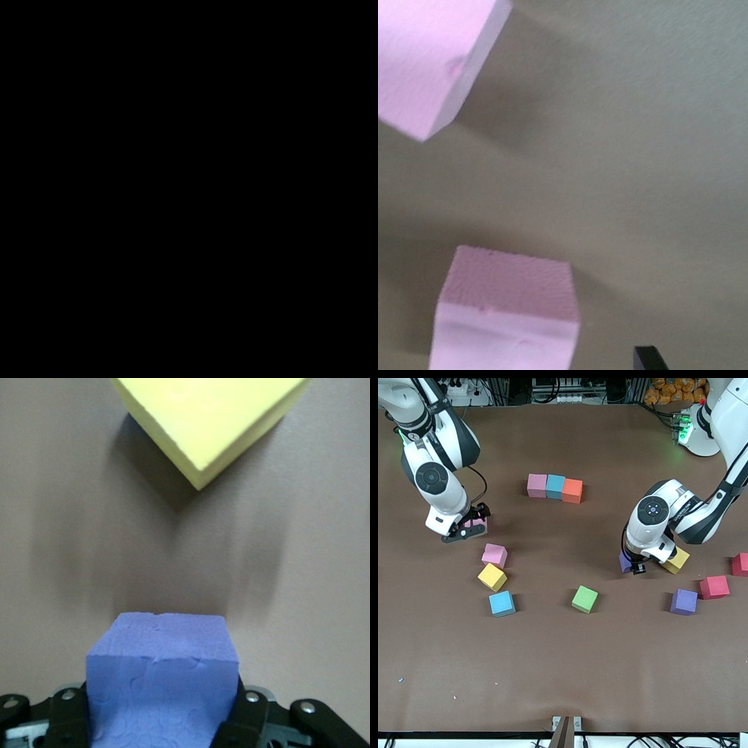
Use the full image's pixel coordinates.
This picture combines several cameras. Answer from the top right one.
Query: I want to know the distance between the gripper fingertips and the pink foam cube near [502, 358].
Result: The pink foam cube near [502, 358] lies roughly 0.024 m from the fingertips.
